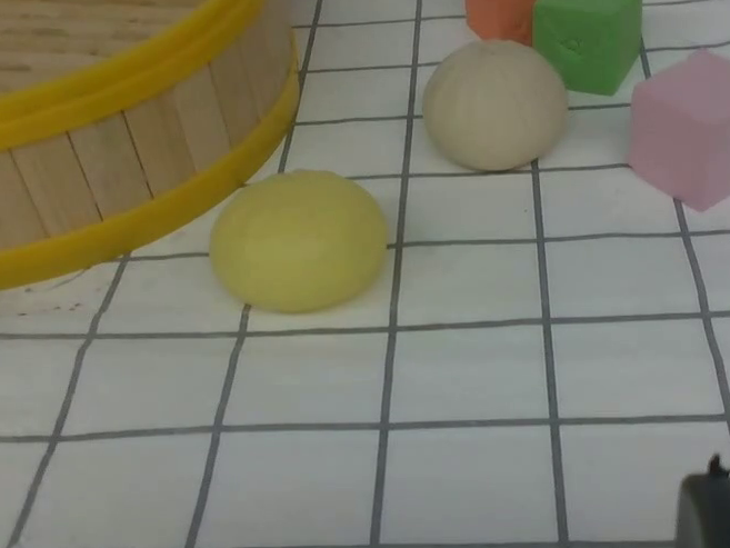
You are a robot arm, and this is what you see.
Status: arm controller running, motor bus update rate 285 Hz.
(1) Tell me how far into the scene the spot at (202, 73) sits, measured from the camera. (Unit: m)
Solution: Roughly 0.354 m.
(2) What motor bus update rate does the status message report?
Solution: The reported motor bus update rate is 285 Hz.
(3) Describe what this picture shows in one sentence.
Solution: A yellow rounded object, a cream rounded object, some colored blocks and part of a wooden container with yellow bands sit on a white surface with a dark grid.
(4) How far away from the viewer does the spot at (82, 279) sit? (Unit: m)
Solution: Roughly 0.364 m.
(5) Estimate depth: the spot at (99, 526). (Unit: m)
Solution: Roughly 0.282 m.
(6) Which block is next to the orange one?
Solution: The green block is next to the orange one.
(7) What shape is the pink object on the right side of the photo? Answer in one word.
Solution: Cube
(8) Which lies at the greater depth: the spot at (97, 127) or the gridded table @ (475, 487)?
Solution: The spot at (97, 127).
